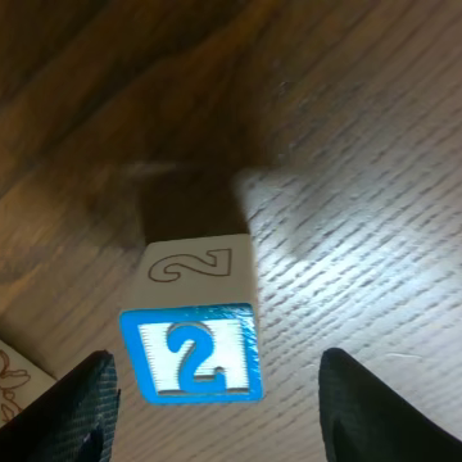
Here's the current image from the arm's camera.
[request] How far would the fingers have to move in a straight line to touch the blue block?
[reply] around 12 millimeters
